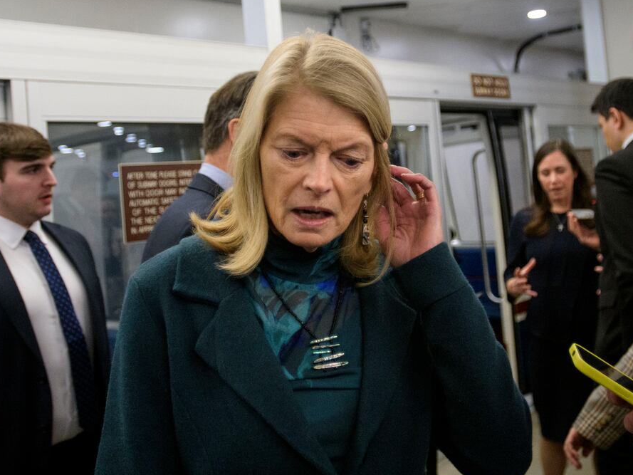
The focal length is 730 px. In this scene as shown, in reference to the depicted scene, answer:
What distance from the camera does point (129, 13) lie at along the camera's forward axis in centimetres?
621

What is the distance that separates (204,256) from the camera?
1.43m

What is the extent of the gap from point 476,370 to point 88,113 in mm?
2491

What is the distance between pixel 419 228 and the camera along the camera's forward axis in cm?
145

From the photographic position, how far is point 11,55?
3.05m

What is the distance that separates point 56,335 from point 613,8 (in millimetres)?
6327

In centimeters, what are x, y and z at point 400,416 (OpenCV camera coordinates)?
(16, 33, 137)

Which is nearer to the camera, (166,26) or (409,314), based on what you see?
(409,314)

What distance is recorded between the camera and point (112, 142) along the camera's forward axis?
3.42m

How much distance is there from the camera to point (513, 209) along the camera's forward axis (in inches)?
241

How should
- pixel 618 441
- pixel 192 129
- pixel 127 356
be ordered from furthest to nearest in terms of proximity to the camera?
pixel 192 129 → pixel 618 441 → pixel 127 356

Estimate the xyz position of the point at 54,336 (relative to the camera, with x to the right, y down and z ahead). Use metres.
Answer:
(-0.97, 0.37, 2.74)

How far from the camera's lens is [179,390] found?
4.31 ft

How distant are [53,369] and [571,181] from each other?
9.31 ft

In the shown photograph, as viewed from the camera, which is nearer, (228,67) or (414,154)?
(228,67)

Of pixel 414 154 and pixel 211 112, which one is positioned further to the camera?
pixel 414 154

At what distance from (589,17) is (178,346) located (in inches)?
274

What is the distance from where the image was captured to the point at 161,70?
3.55 meters

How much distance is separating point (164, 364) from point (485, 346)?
0.59 meters

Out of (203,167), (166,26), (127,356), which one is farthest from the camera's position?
(166,26)

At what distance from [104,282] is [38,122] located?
2.55 feet

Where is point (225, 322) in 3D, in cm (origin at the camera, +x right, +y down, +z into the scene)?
(-17, 15, 134)

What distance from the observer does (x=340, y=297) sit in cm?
147
